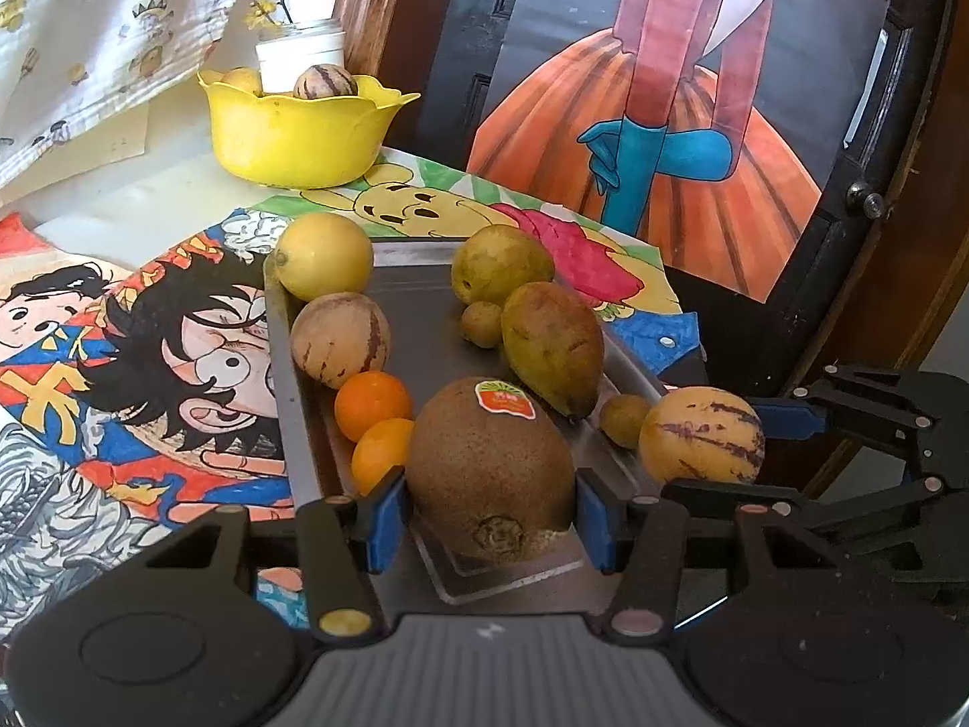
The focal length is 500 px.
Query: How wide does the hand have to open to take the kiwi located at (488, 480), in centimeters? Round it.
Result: 5 centimeters
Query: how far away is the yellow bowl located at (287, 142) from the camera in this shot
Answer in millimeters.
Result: 361 millimeters
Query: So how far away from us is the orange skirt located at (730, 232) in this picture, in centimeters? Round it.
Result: 76 centimeters
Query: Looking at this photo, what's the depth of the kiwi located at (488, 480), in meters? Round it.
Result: 0.13 meters
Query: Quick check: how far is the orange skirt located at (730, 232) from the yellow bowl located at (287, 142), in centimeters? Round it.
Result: 71 centimeters
